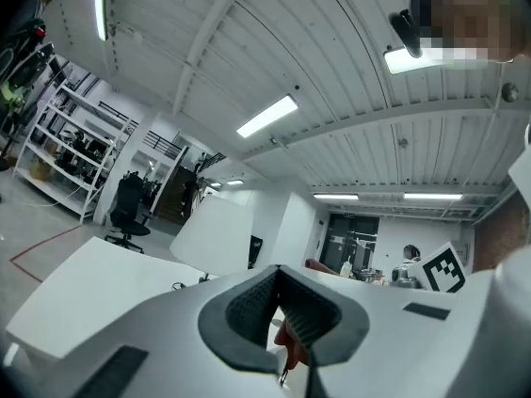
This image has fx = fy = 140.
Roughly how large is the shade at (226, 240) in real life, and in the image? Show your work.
True span ≈ 17.5 cm
Opposite edges: (185, 224), (249, 249)
Span in pixels = sqrt((249 - 185)^2 + (249 - 224)^2) = 69 px
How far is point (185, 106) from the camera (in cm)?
243.9
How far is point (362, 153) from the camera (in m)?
2.30
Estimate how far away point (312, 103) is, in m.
1.74
